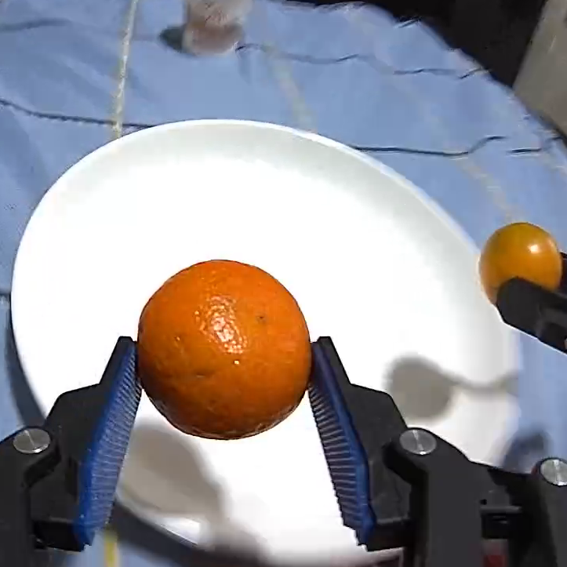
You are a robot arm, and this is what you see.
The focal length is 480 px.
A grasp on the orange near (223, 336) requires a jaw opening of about 1.5 inches.
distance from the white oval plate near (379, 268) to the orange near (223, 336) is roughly 8.1 inches
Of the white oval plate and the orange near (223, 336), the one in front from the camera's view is the orange.
